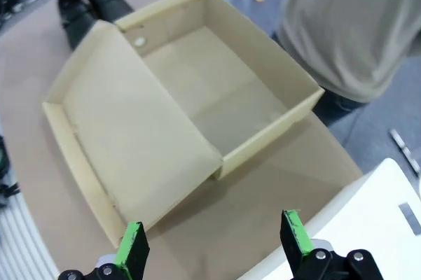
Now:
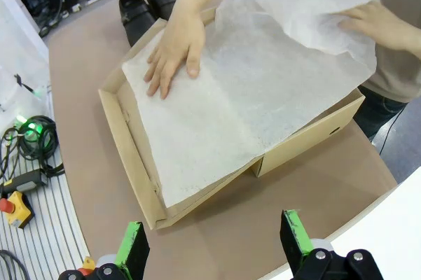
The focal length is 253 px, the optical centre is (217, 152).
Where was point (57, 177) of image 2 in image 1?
[15, 196]
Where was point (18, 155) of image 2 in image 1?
out of view
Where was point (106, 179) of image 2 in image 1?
[63, 198]
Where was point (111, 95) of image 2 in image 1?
[57, 106]
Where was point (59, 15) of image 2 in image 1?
[1, 17]
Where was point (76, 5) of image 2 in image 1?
[18, 4]
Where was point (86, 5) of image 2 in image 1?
[28, 4]
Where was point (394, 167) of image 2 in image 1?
[353, 143]
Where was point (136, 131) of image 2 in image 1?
[87, 143]
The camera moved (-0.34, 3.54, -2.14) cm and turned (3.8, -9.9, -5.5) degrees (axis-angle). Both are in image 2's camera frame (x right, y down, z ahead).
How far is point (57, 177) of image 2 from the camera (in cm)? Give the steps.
Match in image 1: (15, 196)
Lens distortion: too large to triangulate
Estimated depth ~ 62.6 cm
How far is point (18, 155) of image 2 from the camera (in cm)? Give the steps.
Match in image 1: out of view, so can't triangulate
Estimated depth ~ 63.0 cm
